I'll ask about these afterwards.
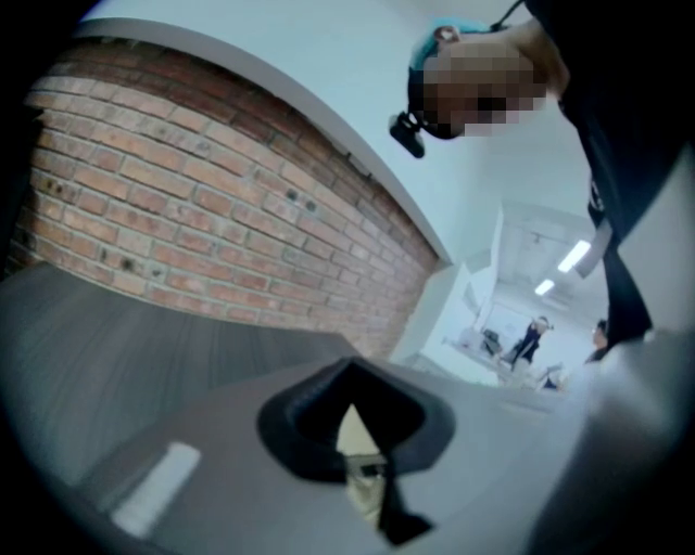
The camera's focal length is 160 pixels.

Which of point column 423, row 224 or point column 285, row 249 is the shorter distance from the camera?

point column 285, row 249

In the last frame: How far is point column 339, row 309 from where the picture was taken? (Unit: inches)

28.2

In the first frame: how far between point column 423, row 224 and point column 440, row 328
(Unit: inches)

33.5

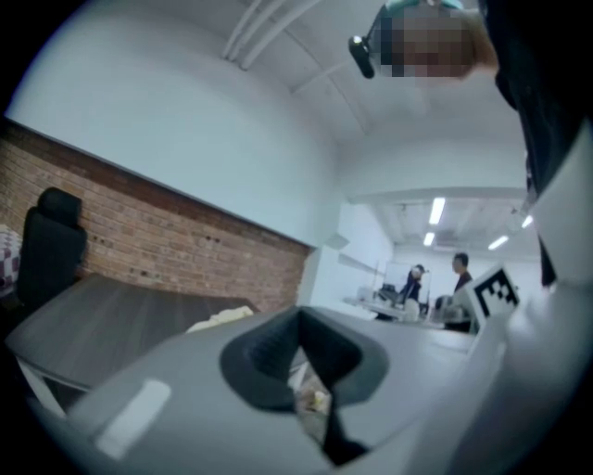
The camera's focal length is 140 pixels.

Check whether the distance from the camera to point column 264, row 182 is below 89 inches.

Yes

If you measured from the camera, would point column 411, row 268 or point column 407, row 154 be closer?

point column 407, row 154

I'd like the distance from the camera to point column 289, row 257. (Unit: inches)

59.1

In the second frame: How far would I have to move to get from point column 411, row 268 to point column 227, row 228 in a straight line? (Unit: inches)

107.1

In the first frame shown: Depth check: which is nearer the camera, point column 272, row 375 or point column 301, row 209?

point column 272, row 375

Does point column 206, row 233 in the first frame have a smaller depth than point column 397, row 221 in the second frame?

Yes

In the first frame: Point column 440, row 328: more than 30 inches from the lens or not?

Yes

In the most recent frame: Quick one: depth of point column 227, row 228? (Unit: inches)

40.3

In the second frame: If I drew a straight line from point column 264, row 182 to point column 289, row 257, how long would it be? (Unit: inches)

31.9

